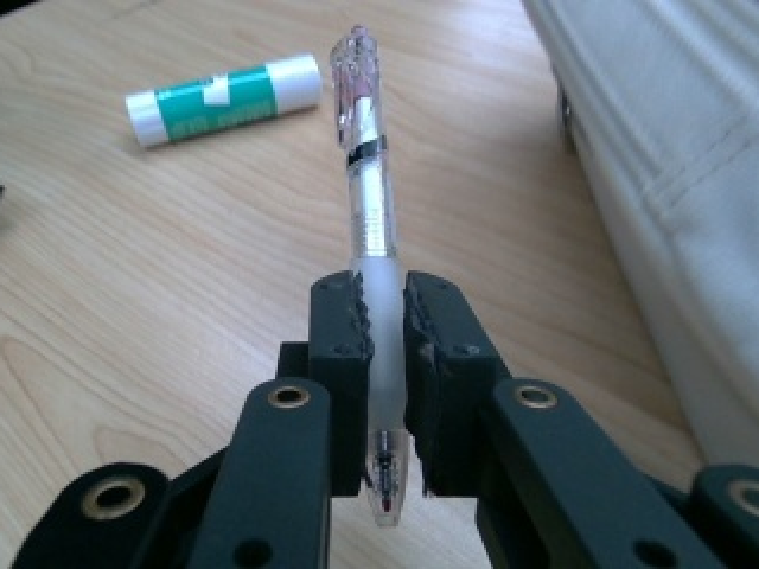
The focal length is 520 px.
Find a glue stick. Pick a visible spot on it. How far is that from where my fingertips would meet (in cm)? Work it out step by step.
Where the fingertips would meet: pixel (378, 323), depth: about 11.2 cm
Glue stick: pixel (198, 107), depth: about 24.9 cm
Ahead = object depth - fingertip depth = 24.9 - 11.2 = 13.7 cm
Right of the fingertips: about -7.6 cm
Down from the fingertips: about -9.5 cm
Distance = sqrt(ahead^2 + right^2 + down^2) = sqrt(13.7^2 + (-7.6)^2 + (-9.5)^2) = 18.3 cm
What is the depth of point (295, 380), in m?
0.075
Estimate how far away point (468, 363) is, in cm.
7.7
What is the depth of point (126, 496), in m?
0.059
